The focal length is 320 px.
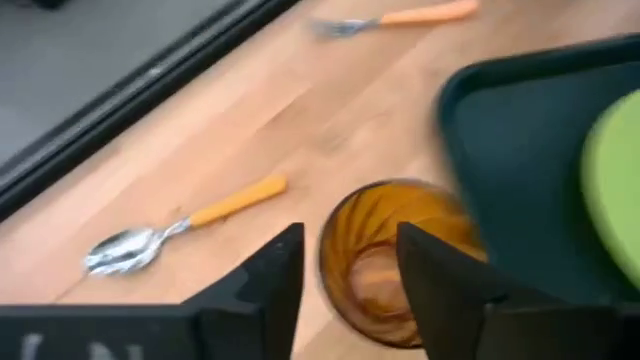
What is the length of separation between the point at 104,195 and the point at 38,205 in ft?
0.24

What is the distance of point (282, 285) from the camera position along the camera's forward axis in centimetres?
6.9

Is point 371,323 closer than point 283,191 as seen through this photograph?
Yes

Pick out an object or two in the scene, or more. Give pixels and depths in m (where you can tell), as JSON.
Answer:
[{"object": "spoon", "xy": [185, 222], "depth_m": 0.321}, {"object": "cup", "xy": [385, 254]}]

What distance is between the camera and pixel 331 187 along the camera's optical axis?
1.070ft

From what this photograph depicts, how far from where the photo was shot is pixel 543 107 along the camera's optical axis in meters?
0.34

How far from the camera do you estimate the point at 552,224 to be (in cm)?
29.1

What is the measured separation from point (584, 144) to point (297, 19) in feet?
1.17

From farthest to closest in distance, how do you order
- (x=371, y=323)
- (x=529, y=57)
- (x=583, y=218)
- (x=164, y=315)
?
1. (x=529, y=57)
2. (x=583, y=218)
3. (x=371, y=323)
4. (x=164, y=315)

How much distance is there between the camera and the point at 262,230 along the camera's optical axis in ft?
1.03

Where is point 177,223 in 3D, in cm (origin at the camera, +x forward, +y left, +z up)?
(32.4, 14.6, -4.1)

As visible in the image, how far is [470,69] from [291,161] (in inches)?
8.33

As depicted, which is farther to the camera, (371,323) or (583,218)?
(583,218)

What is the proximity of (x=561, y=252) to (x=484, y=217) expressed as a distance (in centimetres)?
6.9

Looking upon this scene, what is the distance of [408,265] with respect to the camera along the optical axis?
9.3cm

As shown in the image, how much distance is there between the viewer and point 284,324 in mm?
74

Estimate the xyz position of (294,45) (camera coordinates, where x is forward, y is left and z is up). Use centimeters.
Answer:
(40.2, 3.5, 17.1)

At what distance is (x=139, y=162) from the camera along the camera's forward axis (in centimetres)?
35.7
